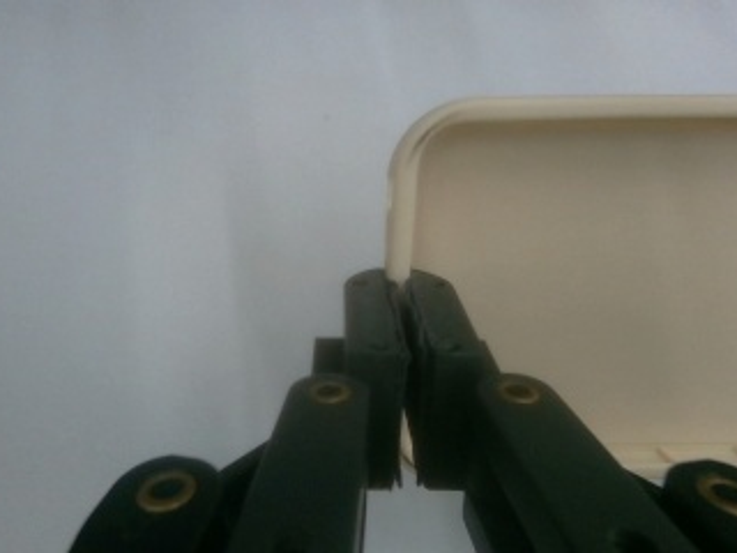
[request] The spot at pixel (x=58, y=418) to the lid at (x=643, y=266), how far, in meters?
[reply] approximately 0.167 meters
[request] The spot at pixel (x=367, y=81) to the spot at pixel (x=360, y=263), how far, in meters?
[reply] approximately 0.085 meters
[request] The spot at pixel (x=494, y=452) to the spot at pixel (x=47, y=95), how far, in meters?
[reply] approximately 0.204 meters
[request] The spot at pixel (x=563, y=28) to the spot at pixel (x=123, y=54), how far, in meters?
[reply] approximately 0.209 meters
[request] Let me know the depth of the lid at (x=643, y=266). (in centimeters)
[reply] approximately 10.3 centimeters
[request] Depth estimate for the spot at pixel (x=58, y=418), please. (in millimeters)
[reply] approximately 152 millimeters
